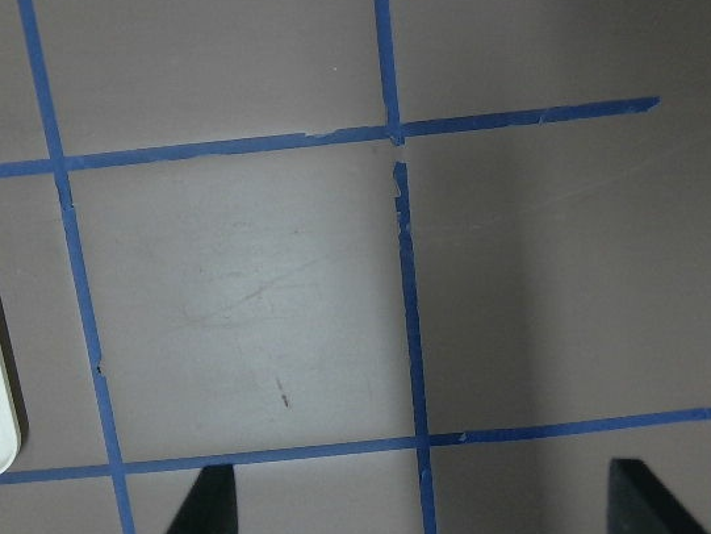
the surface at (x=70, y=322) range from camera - 46.2cm
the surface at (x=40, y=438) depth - 48.4cm
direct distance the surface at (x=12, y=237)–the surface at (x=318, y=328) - 23.2cm
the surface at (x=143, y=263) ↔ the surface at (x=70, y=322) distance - 7.4cm
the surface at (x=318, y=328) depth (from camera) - 46.0cm
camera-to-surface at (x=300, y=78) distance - 42.0cm
